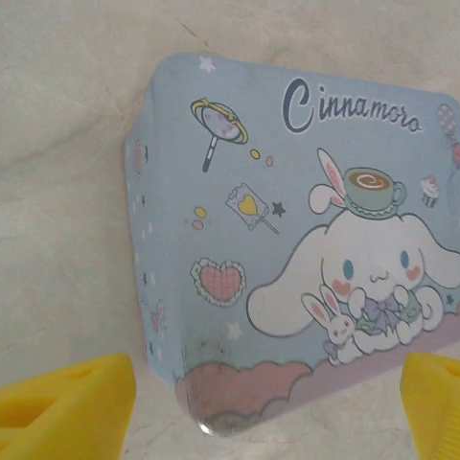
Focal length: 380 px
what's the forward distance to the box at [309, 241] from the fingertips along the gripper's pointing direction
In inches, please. I'd say 2.4 in.
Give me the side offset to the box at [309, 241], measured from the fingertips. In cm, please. 1.6 cm right or so.
